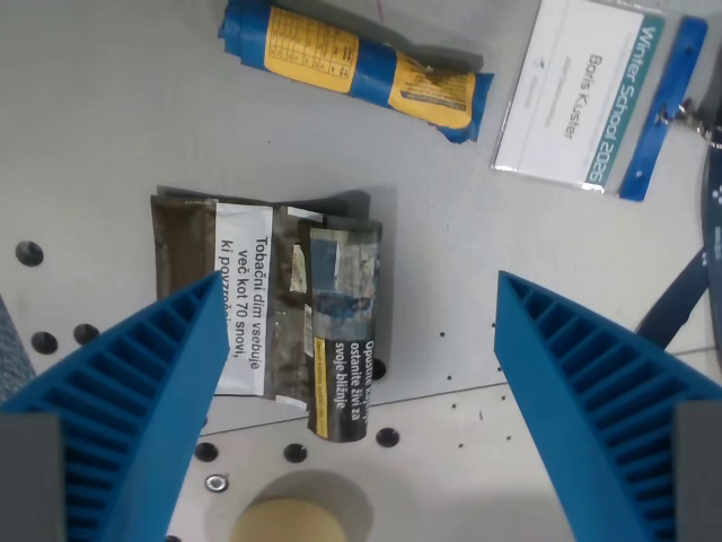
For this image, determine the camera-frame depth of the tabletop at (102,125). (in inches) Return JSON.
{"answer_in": 16.2}
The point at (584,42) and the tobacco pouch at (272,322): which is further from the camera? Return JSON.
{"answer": "tobacco pouch at (272,322)"}
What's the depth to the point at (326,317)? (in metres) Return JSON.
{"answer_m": 0.431}
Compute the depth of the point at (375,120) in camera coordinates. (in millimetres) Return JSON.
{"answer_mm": 412}
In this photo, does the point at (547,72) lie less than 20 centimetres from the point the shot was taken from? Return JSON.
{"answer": false}
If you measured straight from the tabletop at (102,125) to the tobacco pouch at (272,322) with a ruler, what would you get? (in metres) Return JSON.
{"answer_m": 0.163}
